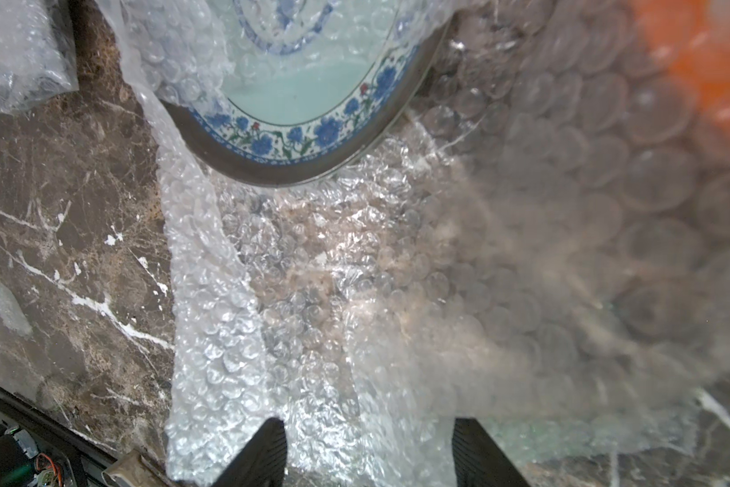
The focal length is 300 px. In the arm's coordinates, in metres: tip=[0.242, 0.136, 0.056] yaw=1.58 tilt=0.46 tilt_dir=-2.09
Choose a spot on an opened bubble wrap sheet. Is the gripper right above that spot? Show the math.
Opened bubble wrap sheet: at (313, 298)
Going straight down, the gripper lands at: (412, 354)
Error right in the picture ≈ -0.053 m
Error up in the picture ≈ 0.017 m
Picture right, in the arm's axes = (cos(yaw), sin(yaw)) = (cos(1.58), sin(1.58)) = (-0.009, 1.000)
Picture up, in the arm's axes = (-sin(yaw), cos(yaw)) = (-1.000, -0.009)
Move = error right * picture right + error up * picture up = -0.053 * (-0.009, 1.000) + 0.017 * (-1.000, -0.009) = (-0.017, -0.053) m
Goal = tip + move = (0.242, 0.136) + (-0.017, -0.053) = (0.225, 0.083) m
Distance to move = sqrt((-0.017)^2 + (-0.053)^2) = 0.056 m
Lined up (within 0.02 m)? 0.056 >= 0.02, so no
